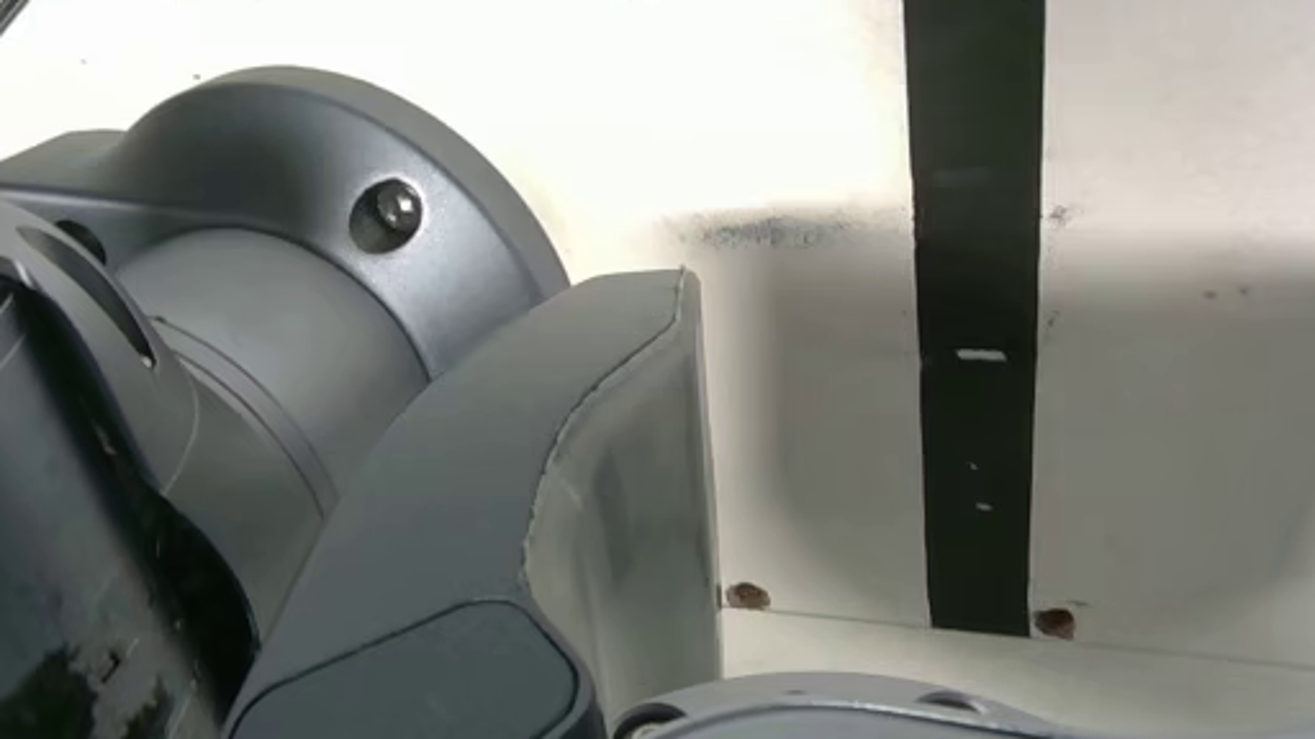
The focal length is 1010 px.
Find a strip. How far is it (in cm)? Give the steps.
Pixel: (977, 270)
Opposite edges: (915, 233), (1038, 233)
Apparent size = 1038 - 915 = 123 px
True size ≈ 1.9 cm
Depth = focal length · true size / apparent size = 1010 · 1.9 / 123 = 15.6 cm
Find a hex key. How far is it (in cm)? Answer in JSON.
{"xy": [1, 14], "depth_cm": 19.4}
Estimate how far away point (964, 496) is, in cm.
19.3
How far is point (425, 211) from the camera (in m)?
0.175
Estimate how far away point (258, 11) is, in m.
0.178
